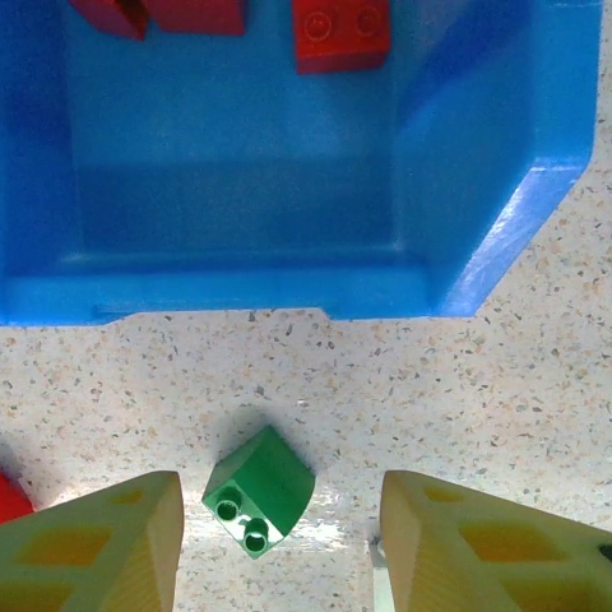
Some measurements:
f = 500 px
The fingertips would draw level with the tray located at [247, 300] after a forward move of 3 inches.
